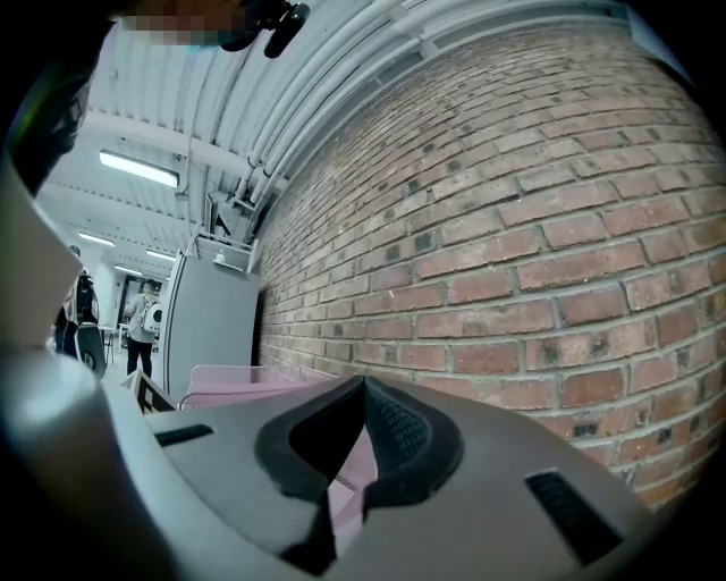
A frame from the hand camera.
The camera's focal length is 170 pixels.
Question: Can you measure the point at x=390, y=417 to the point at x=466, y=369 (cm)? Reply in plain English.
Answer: Straight-line distance, the point at x=390, y=417 to the point at x=466, y=369: 23.9 cm.

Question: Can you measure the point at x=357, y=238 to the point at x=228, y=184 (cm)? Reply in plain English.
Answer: Straight-line distance, the point at x=357, y=238 to the point at x=228, y=184: 258.8 cm.

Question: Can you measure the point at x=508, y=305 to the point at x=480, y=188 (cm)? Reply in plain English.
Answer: Straight-line distance, the point at x=508, y=305 to the point at x=480, y=188: 23.6 cm.

